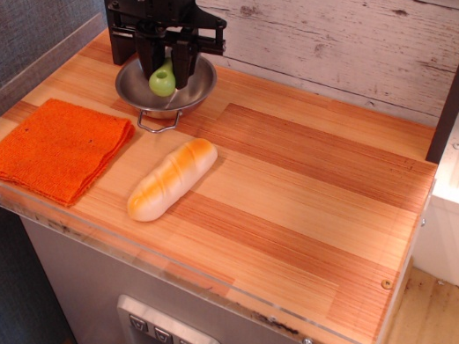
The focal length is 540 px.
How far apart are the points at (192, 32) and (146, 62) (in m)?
0.05
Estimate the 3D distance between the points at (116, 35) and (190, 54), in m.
0.07
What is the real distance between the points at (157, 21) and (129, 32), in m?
0.04
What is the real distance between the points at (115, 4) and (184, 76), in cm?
8.3
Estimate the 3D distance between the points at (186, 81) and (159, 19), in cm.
6.1
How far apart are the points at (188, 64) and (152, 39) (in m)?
0.04
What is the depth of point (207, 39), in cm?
45.2
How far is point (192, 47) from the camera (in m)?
0.45
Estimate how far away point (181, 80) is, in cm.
47.0
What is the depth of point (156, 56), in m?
0.48
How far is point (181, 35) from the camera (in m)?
0.45
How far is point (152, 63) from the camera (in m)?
0.47
